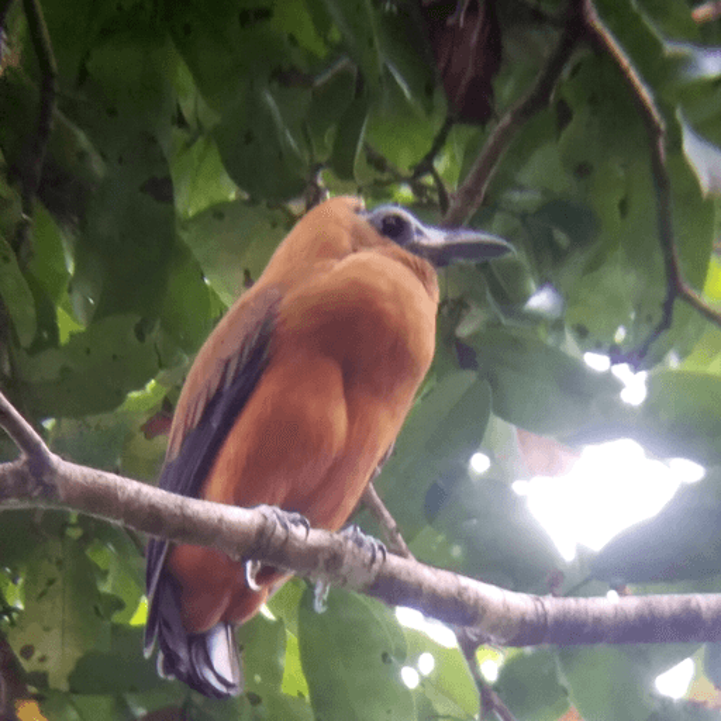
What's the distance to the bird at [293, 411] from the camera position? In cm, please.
roughly 61.4 cm

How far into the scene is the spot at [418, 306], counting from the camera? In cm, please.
roughly 62.3 cm

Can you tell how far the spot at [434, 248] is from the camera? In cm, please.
roughly 61.7 cm

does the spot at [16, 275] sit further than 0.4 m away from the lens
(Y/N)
Y

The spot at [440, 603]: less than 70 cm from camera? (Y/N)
Y

